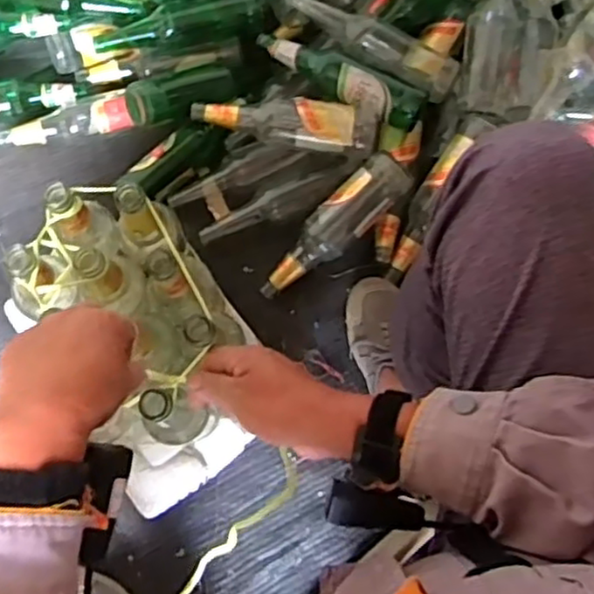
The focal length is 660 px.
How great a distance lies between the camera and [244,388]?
53.6cm

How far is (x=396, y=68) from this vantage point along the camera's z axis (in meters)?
0.971

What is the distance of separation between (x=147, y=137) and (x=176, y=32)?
0.170 meters

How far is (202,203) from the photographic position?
101.5 cm

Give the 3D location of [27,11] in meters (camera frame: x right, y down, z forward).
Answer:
(-0.429, -0.453, 0.974)

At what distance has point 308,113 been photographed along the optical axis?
90.7 cm

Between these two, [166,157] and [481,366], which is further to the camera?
[166,157]

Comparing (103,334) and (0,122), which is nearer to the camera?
(103,334)

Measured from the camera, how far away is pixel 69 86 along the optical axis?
993mm

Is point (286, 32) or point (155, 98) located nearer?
point (155, 98)

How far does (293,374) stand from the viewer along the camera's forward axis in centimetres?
53.2

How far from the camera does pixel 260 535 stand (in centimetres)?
91.5

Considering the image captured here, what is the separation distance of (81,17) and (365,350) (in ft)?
2.197

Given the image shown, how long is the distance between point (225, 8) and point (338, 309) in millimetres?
505

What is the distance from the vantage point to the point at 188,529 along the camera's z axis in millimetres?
907

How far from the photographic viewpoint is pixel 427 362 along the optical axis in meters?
0.713

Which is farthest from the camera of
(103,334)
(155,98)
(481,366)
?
(155,98)

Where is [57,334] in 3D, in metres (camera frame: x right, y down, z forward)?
(-0.168, 0.024, 0.459)

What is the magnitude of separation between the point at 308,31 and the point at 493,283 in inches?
27.97

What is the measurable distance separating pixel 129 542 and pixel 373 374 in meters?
0.386

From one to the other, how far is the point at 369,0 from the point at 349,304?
1.705 feet

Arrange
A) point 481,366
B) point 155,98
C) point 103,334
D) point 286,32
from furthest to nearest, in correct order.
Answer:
point 286,32
point 155,98
point 481,366
point 103,334

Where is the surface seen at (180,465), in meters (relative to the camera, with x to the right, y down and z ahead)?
(-0.141, 0.194, 0.808)
